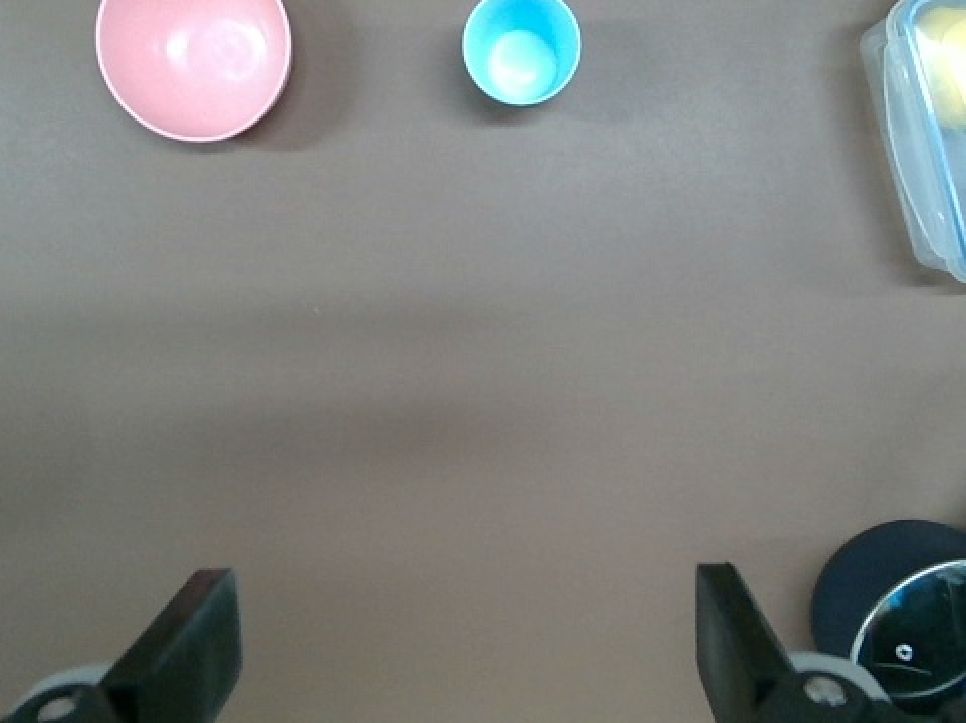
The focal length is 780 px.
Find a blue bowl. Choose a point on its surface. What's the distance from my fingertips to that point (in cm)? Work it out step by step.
Where the fingertips would meet: pixel (469, 575), depth ≈ 16.4 cm
Blue bowl: pixel (523, 43), depth ≈ 56.8 cm
Forward = object depth - fingertip depth = 56.8 - 16.4 = 40.4 cm
Right of the fingertips ≈ 1.2 cm
Down from the fingertips ≈ -24.2 cm
Straight-line distance = √(forward² + right² + down²) = √(40.4² + 1.2² + (-24.2)²) = 47.1 cm
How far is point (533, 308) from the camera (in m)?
0.600
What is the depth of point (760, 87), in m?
0.576
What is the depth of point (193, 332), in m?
0.606
